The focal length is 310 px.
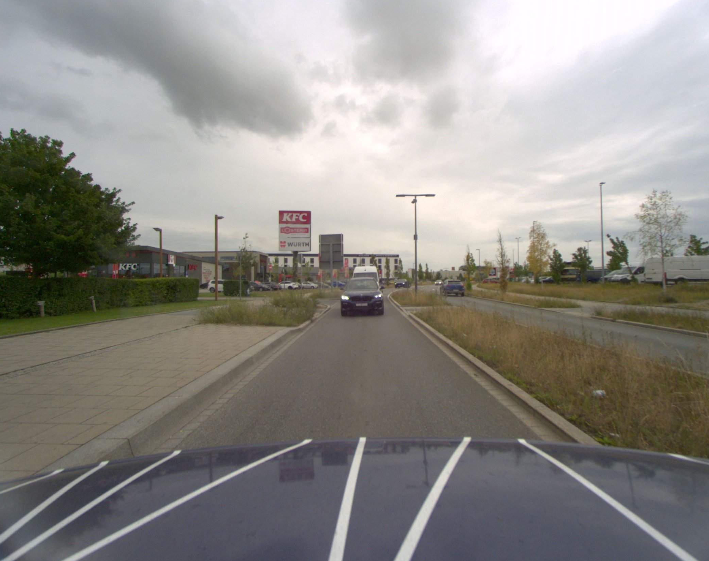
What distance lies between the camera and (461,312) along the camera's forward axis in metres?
11.0

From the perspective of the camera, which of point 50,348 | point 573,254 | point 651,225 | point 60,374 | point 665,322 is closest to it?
point 60,374

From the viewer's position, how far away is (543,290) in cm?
2980

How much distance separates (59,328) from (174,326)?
279cm

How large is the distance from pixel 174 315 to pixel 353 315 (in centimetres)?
756

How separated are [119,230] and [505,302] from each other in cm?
2111

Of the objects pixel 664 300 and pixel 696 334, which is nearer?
pixel 696 334

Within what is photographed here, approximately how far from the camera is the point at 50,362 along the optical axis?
5649mm

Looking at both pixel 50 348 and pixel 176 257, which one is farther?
pixel 176 257

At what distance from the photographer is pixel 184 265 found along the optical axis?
188 feet

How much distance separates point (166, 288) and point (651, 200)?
2936cm

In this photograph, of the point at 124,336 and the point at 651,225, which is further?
the point at 651,225

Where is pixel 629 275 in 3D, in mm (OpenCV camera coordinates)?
(26594, -462, 29056)

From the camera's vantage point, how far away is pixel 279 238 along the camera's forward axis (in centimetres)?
8056

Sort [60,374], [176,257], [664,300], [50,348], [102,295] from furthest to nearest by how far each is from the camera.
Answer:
[176,257]
[664,300]
[102,295]
[50,348]
[60,374]

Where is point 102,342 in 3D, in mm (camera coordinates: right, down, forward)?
(-5901, 1469, 7447)

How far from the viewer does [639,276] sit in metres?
28.8

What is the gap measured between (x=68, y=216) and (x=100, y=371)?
26.8 ft

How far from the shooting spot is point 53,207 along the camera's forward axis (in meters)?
11.4

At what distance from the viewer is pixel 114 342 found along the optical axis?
291 inches

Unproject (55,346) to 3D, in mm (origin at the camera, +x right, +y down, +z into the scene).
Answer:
(-6526, 1451, 6959)

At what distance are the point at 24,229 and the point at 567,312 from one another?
69.0 feet

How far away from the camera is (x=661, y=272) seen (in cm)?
2430
